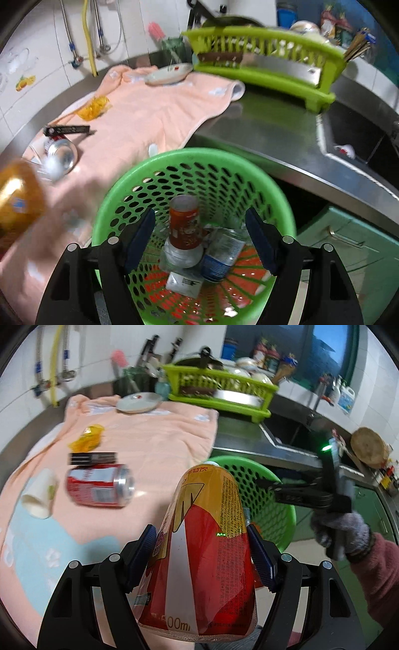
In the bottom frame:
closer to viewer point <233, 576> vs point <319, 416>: Point <233, 576>.
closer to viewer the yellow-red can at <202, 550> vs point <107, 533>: The yellow-red can at <202, 550>.
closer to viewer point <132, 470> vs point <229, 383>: Point <132, 470>.
